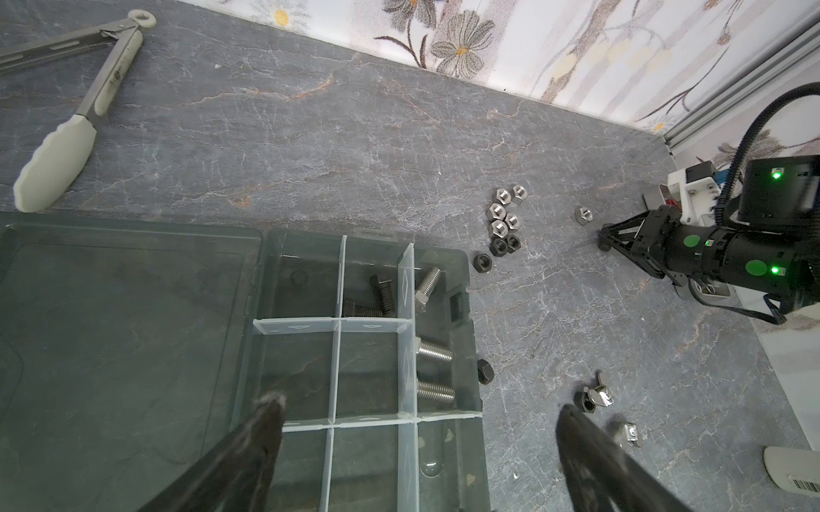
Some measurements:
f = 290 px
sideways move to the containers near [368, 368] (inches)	left 1.9
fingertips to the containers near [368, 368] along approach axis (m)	0.142
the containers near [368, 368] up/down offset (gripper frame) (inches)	down 5.2
